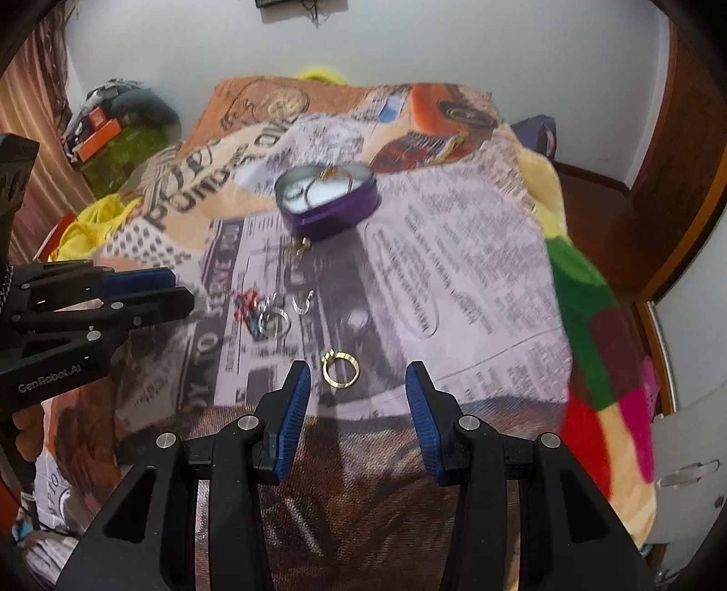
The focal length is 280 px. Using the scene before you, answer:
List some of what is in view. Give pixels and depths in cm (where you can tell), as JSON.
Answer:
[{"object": "gold ring", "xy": [340, 368]}, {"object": "heart-shaped tin", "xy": [327, 200], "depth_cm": 22.1}]

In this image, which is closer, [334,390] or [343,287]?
[334,390]

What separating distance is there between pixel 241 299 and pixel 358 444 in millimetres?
136

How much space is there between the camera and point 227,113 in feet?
1.67

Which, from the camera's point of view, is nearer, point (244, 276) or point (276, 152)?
point (244, 276)

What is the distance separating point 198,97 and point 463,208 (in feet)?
5.52

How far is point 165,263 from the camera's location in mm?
207

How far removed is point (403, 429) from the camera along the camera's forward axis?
0.420ft

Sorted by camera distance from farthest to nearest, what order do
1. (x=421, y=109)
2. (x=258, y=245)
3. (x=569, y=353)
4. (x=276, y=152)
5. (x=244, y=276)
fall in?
(x=421, y=109)
(x=276, y=152)
(x=258, y=245)
(x=244, y=276)
(x=569, y=353)

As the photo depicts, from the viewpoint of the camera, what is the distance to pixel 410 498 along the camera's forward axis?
0.11 meters

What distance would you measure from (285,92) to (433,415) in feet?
2.31

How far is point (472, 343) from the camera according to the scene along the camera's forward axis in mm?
152

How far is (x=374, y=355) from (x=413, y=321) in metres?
0.03

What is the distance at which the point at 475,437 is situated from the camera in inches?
2.67

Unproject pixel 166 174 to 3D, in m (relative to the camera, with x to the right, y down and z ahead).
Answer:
(-0.300, -0.202, 0.340)

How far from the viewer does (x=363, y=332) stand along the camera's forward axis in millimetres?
169

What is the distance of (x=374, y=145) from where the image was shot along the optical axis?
12.64 inches

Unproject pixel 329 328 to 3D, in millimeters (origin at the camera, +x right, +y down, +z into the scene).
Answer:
(-16, 17, 174)
